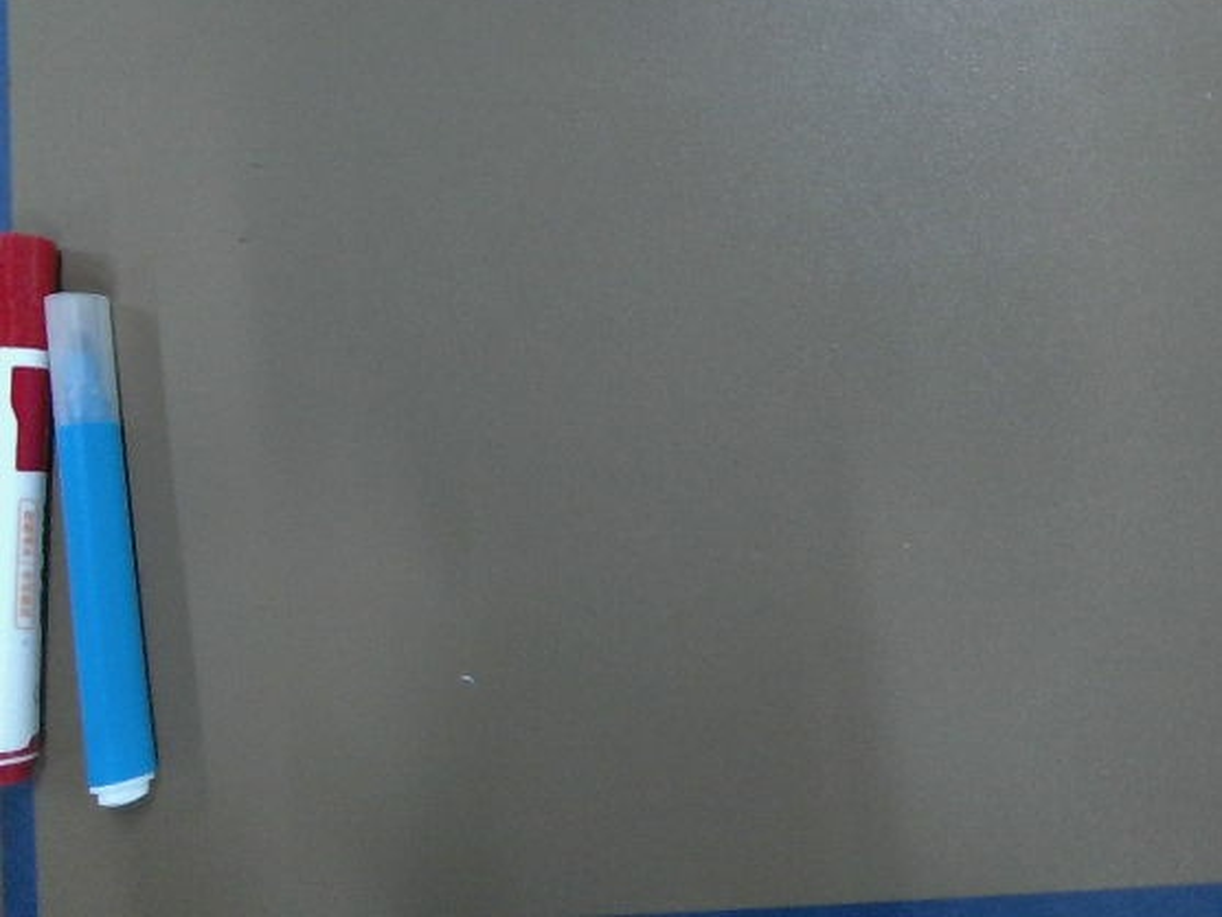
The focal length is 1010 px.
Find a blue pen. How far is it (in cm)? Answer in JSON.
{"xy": [115, 698], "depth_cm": 25.9}
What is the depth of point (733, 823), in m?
0.25
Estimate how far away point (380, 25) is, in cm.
28.0
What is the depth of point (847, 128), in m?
0.26
